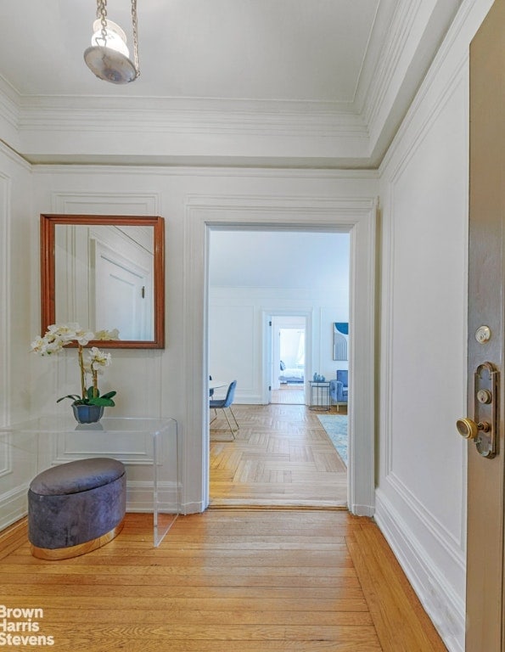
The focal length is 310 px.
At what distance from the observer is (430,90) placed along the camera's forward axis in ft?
4.75

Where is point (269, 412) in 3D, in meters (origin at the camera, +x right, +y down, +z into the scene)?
(0.31, 1.59, 5.73)

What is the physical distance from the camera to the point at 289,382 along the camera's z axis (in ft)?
36.2

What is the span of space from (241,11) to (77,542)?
282 cm

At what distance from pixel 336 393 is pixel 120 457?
14.8 ft

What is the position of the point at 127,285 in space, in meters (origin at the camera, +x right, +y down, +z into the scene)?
(-0.88, -0.28, 2.18)

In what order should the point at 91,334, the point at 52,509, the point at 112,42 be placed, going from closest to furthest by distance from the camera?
the point at 112,42
the point at 52,509
the point at 91,334

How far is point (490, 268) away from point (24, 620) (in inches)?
88.1

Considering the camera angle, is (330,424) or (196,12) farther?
(330,424)

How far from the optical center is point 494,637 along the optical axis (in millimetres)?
842

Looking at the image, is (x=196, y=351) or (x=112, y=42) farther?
(x=196, y=351)

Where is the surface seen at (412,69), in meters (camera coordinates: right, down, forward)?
(0.74, -1.19, 1.43)

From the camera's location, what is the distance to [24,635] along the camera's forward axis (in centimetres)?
127

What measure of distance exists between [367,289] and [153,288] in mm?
1497

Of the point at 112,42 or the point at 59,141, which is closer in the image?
the point at 112,42

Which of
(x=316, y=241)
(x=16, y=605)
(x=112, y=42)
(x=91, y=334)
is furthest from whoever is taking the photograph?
(x=316, y=241)

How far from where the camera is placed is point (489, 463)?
2.87ft

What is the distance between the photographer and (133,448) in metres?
2.14

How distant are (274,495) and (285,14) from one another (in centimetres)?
293

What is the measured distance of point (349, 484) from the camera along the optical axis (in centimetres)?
220

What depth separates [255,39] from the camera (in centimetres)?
156

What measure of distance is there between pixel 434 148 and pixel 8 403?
2.84 meters

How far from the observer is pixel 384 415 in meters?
2.05
